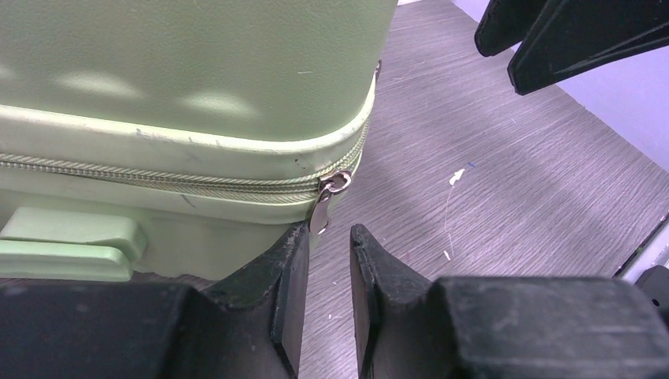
* **the luggage at (187, 104) left-right relation to gripper:** left
* **fingertips to the luggage at (187, 104) along approach axis (inches):** 0.5
